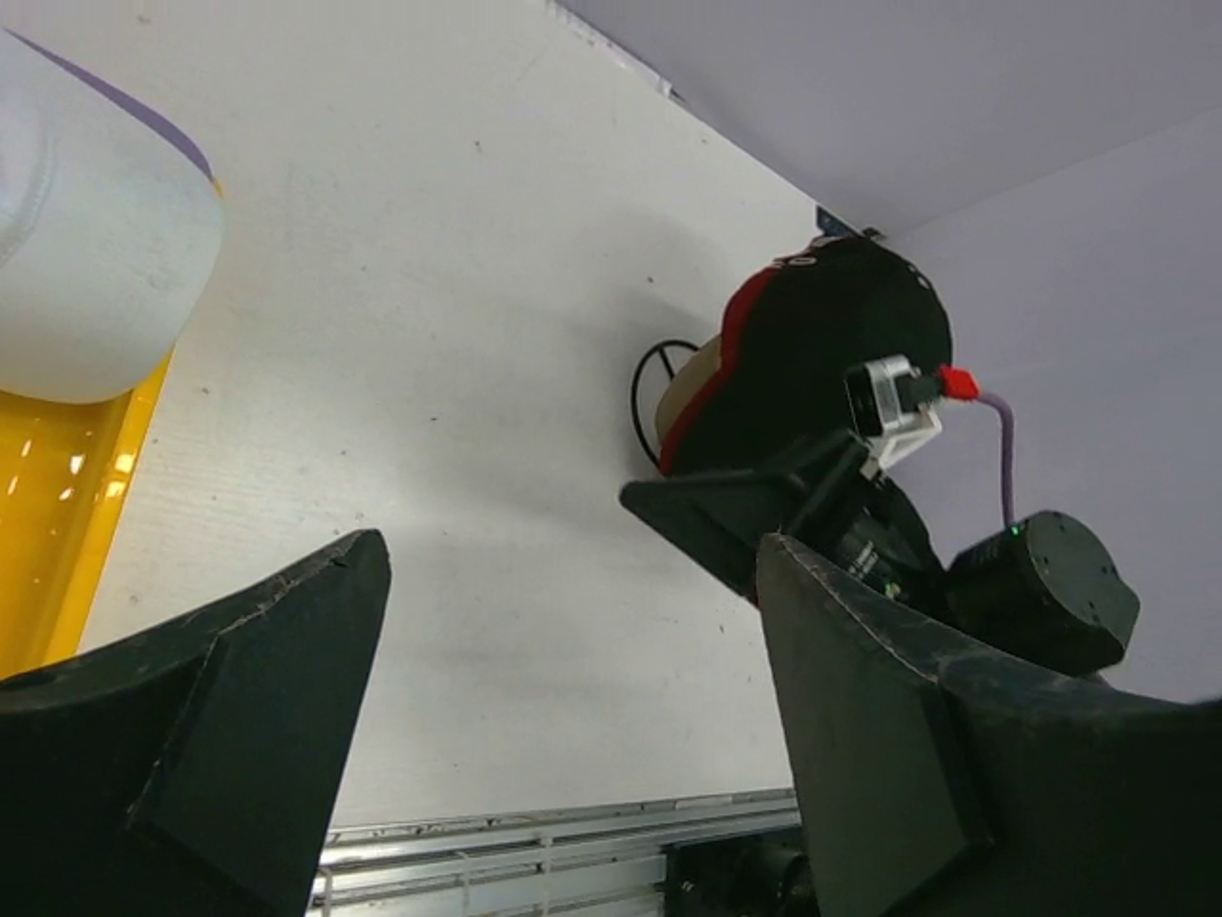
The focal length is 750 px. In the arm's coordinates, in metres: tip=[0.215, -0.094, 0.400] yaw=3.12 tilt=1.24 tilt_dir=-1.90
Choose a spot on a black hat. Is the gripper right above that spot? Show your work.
Black hat: pixel (831, 335)
Going straight down, the gripper lands at: (158, 610)
Gap right in the picture ≈ 0.360 m
Gap up in the picture ≈ 0.199 m
Picture right, in the arm's axes = (cos(yaw), sin(yaw)) = (cos(3.12), sin(3.12)) = (-1.000, 0.022)
Picture up, in the arm's axes = (-sin(yaw), cos(yaw)) = (-0.022, -1.000)
Move = gap right * picture right + gap up * picture up = 0.360 * (-1.000, 0.022) + 0.199 * (-0.022, -1.000) = (-0.364, -0.191) m
Goal = tip + move = (0.215, -0.094) + (-0.364, -0.191) = (-0.149, -0.285) m
Length of the move = sqrt((-0.364)^2 + (-0.191)^2) = 0.411 m
Lined up (within 0.02 m)? 0.411 >= 0.02, so no
